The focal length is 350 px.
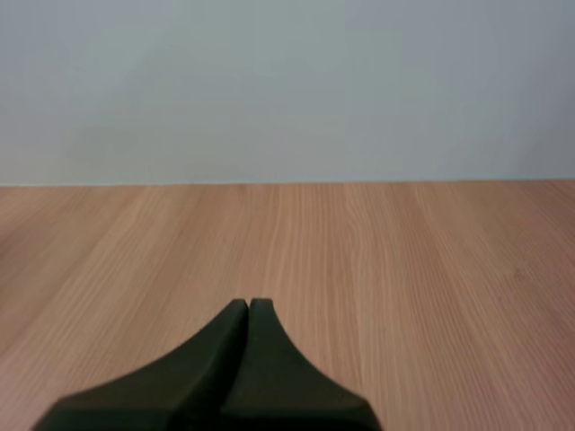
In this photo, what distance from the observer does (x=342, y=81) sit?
0.38m

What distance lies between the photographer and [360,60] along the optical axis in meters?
0.36

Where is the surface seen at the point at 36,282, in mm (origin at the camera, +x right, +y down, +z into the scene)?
(-240, 60, 326)

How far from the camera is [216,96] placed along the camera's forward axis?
0.40 m

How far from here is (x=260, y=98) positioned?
39.3cm

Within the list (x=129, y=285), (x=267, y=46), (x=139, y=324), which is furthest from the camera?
(x=267, y=46)

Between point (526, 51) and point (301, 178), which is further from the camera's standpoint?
point (301, 178)

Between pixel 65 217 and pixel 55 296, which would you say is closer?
pixel 55 296

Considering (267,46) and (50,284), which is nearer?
(50,284)

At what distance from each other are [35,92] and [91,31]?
0.372 ft

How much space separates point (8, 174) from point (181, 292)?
0.37 m

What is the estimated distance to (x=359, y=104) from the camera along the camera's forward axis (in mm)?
389

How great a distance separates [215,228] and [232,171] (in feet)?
0.33

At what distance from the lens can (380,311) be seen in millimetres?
275

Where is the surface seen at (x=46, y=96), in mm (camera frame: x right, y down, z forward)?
(-291, -147, 412)

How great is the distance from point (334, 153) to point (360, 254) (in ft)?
0.49

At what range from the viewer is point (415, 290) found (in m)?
0.29

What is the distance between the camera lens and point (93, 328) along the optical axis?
0.913 feet

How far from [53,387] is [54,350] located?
0.03 meters

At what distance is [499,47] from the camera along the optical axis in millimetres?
345

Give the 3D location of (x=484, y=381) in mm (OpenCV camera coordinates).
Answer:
(126, 105, 223)

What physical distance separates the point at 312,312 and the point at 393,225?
0.467ft

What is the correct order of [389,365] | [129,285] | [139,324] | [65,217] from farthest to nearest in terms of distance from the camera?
[65,217], [129,285], [139,324], [389,365]
